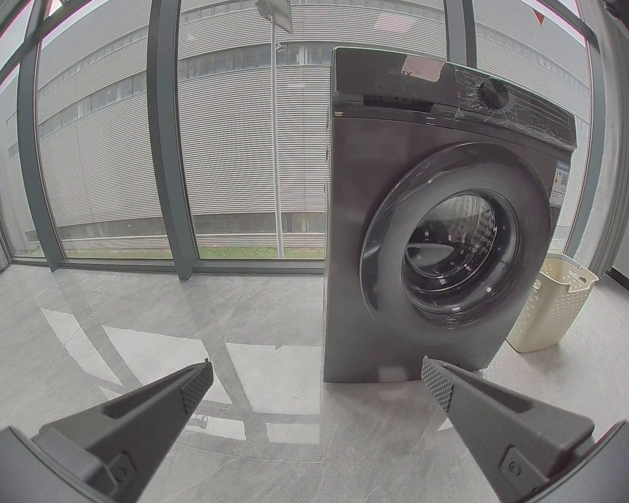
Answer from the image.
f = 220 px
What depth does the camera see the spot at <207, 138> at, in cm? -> 100.9
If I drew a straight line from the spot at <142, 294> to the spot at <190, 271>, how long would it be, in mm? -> 308
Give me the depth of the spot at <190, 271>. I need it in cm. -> 121.9
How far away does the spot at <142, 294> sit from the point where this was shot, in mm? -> 1033
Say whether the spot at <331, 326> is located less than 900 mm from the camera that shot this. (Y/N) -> Y
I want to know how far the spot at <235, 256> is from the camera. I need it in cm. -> 130.7
